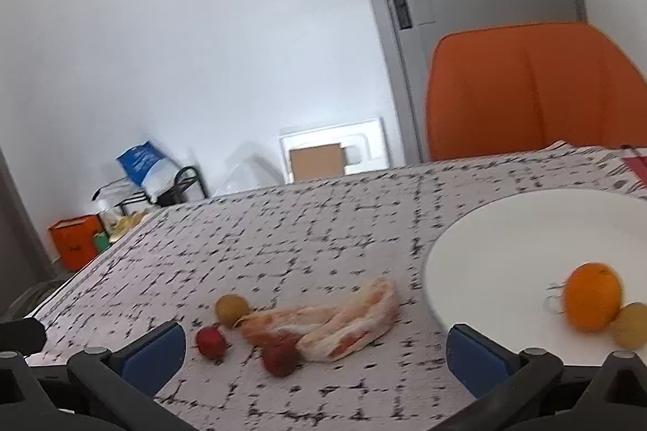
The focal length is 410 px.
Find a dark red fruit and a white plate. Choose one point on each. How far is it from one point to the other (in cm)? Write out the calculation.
Dark red fruit: pixel (211, 342), depth ≈ 27.8 cm
White plate: pixel (493, 267), depth ≈ 27.4 cm
Offset in the image plane ≈ 20.7 cm
Depth offset = 27.8 − 27.4 = 0.4 cm
Distance = √(offset in the image plane² + depth offset²) = √(20.7² + 0.4²) = 20.7 cm
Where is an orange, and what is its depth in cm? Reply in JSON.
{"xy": [592, 292], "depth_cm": 19.5}
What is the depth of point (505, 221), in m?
0.296
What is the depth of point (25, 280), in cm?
228.3
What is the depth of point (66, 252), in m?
2.343
